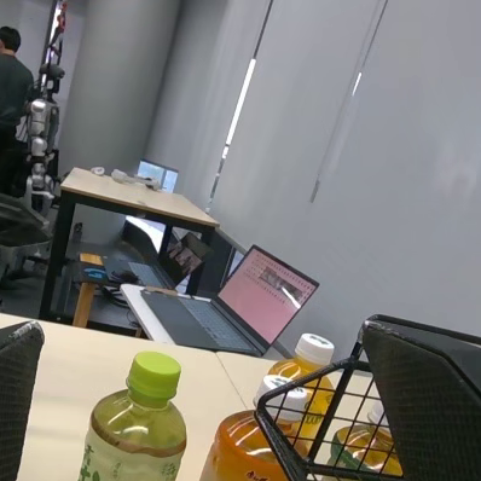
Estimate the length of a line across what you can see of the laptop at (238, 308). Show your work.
True size ≈ 37.3 cm
Edges: (172, 336), (311, 279)
Size in pixels = √((311 - 172)² + (336 - 279)²) = 150 px
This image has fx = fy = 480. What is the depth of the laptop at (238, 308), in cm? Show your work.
Distance from the camera = focal length × true size / size in pixels = 480 × 37.3 / 150 = 119.4 cm
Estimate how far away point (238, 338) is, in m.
1.19
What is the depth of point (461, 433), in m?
0.07
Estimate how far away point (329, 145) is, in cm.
140.5
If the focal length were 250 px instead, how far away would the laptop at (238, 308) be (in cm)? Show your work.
Distance from the camera = focal length × true size / size in pixels = 250 × 37.3 / 150 = 62.2 cm
